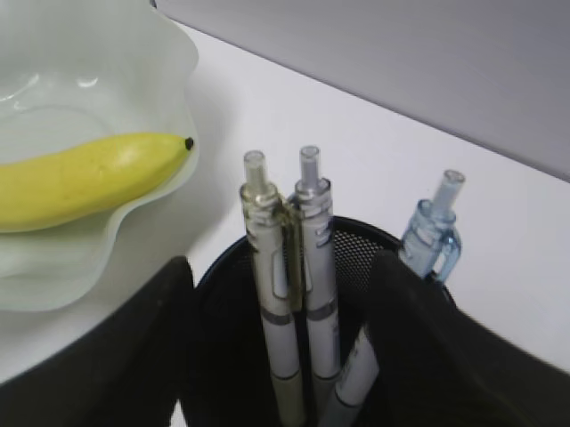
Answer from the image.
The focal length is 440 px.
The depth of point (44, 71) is 28.4 centimeters.
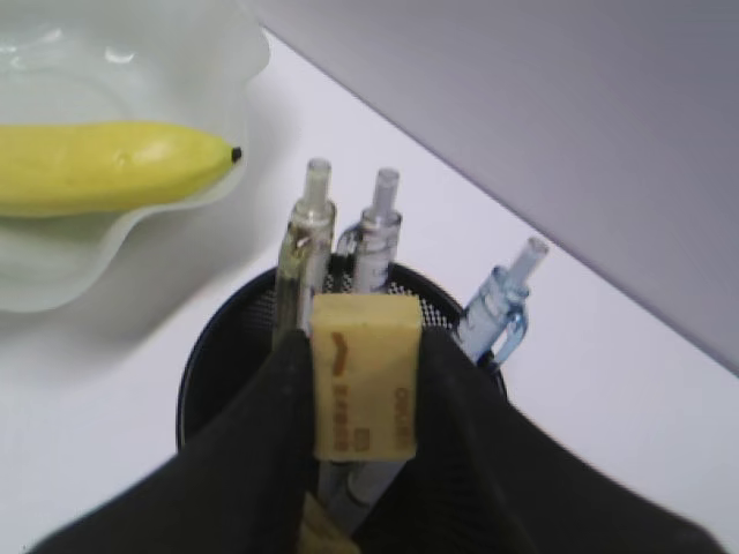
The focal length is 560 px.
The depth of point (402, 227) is 28.0 centimeters.
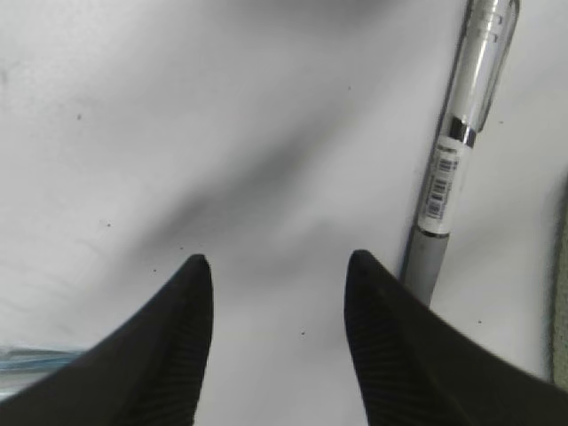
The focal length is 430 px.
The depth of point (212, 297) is 11.8 centimeters.
